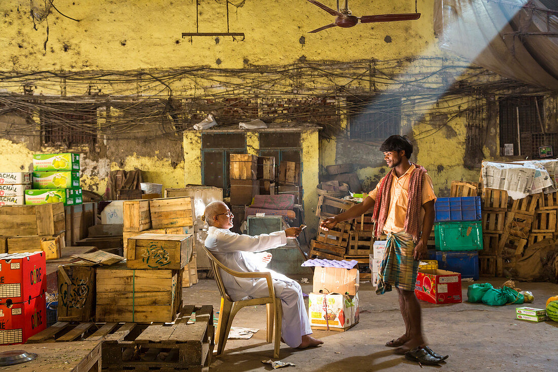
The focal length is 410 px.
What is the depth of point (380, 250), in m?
6.77
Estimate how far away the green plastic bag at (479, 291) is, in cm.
559.4
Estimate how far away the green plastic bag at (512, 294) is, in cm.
548.4
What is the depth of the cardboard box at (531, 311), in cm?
471.1
